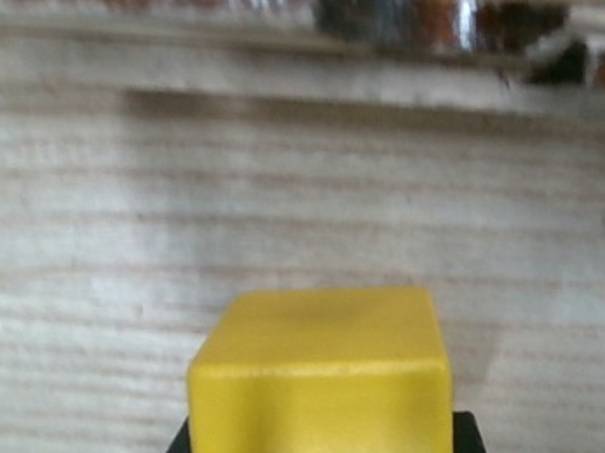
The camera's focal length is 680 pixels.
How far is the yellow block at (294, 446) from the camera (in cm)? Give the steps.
True size ≈ 5.0 cm
Edge pixels: (191, 452), (454, 439)
Apparent size = √((454 - 191)² + (452 - 439)²) = 263 px
Distance = focal length × true size / apparent size = 680 × 5.0 / 263 = 12.9 cm
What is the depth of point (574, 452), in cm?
18.2
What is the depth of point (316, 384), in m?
0.126
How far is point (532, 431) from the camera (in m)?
0.181
